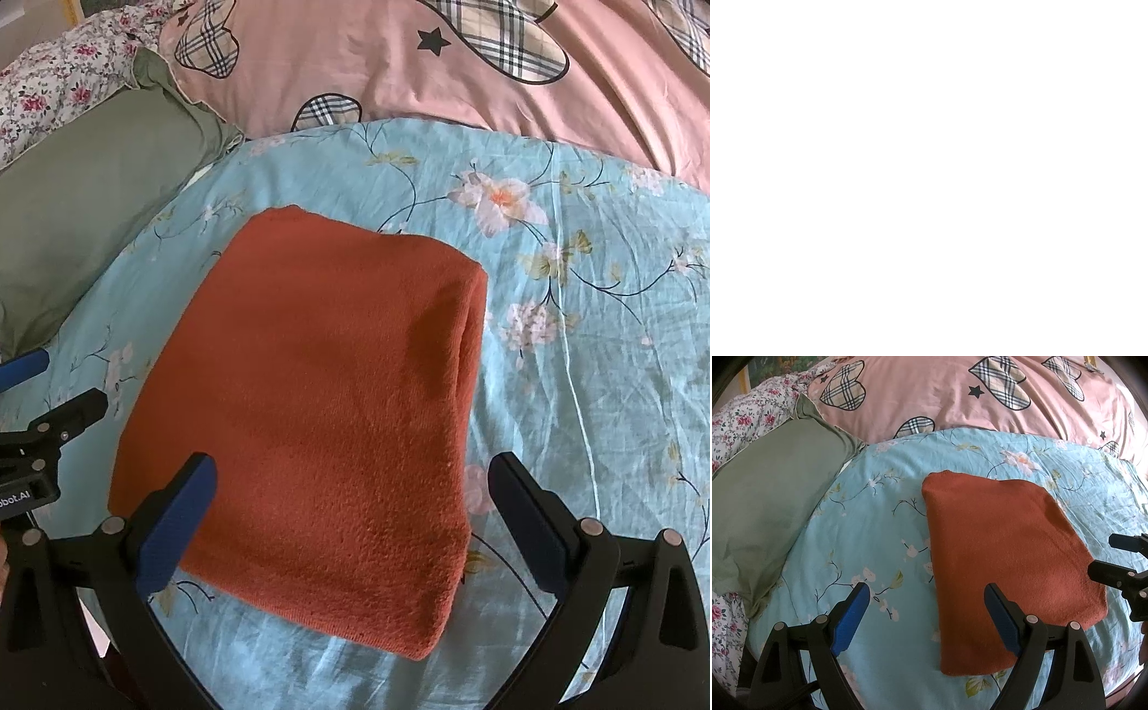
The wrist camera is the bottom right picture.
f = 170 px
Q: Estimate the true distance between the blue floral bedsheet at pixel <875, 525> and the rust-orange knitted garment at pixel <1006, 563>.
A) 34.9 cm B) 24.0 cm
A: B) 24.0 cm
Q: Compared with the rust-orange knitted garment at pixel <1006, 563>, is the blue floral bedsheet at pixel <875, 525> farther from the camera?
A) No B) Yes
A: B) Yes
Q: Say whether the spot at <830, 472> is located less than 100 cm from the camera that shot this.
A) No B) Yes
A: B) Yes
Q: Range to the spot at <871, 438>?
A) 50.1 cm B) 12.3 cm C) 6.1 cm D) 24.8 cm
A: A) 50.1 cm
